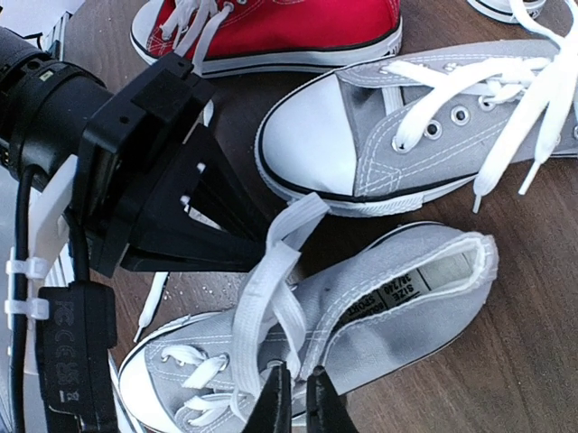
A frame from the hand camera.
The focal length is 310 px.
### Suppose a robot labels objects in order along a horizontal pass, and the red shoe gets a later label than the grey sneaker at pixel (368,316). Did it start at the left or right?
right

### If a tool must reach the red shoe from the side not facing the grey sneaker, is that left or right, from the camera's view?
left

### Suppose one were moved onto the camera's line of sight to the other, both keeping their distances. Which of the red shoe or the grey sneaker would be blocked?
the red shoe

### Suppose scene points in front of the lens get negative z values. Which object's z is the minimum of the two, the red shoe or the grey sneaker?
the red shoe

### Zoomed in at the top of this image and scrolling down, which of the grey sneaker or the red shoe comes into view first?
the red shoe

